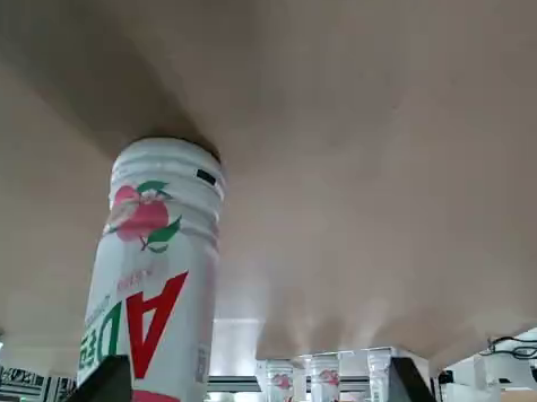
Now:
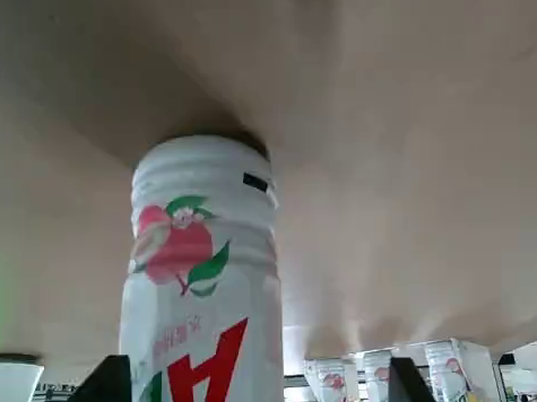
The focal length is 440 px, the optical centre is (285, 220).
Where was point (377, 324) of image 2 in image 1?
[320, 324]
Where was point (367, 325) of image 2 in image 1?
[314, 325]
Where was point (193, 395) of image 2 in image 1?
[143, 319]
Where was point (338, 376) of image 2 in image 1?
[286, 376]
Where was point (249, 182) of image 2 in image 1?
[201, 176]
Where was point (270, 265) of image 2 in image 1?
[211, 239]
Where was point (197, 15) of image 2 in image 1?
[171, 56]
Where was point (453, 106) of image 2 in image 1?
[356, 135]
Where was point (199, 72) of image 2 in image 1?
[170, 93]
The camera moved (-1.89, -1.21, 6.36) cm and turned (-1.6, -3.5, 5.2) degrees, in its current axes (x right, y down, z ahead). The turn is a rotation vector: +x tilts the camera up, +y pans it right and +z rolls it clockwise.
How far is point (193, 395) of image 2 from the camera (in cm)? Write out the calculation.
Match in image 1: (143, 319)
Lens distortion: small
Corrected for the turn = (143, 319) rotated by (1.6, 3.5, -5.2) degrees = (182, 316)
Parallax in y = 316 - 395 = -79 px
Pixels from centre = 316 - 220 = 96 px
Depth = (focal length * move down - pixels from centre * move ahead) / parallax = (440 * (-1.21) - 96 * 6.36) / (-79) = (-532.4 - 610.56) / (-79) = -1142.96 / (-79) = 14.5 cm
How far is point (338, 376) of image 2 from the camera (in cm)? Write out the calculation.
Match in image 1: (286, 376)
Lens distortion: small
Corrected for the turn = (286, 376) rotated by (1.6, 3.5, -5.2) degrees = (326, 361)
Parallax in y = 361 - 376 = -15 px
Pixels from centre = 361 - 220 = 141 px
Depth = (focal length * move down - pixels from centre * move ahead) / parallax = (440 * (-1.21) - 141 * 6.36) / (-15) = (-532.4 - 896.76) / (-15) = -1429.16 / (-15) = 95.3 cm
